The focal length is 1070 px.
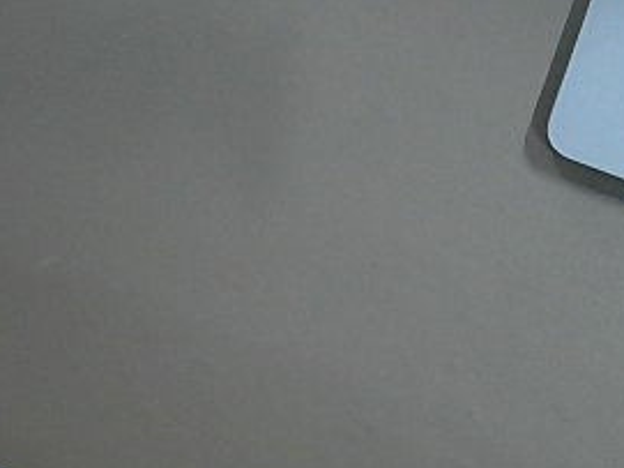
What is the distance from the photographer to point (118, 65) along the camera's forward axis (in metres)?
0.381

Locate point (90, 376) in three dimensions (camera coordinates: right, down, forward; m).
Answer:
(-0.075, 0.049, 0.375)

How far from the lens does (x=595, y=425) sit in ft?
1.207

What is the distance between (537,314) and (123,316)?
0.472ft

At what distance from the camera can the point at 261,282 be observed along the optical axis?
1.230 ft

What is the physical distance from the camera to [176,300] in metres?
0.376

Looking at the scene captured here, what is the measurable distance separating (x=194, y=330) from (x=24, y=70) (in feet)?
0.356

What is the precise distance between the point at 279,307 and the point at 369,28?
10.3 centimetres

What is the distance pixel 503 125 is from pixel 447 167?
0.025 meters

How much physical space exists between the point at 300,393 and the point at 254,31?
0.128 m

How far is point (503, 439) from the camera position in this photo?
0.369m

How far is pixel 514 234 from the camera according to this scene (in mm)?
373

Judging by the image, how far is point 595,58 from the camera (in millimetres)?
374

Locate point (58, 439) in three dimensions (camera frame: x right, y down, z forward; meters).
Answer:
(-0.086, 0.070, 0.374)

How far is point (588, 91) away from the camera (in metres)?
0.373

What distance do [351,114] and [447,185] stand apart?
0.042m

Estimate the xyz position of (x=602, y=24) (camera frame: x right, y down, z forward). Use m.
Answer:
(0.103, -0.075, 0.374)

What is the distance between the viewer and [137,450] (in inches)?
14.69
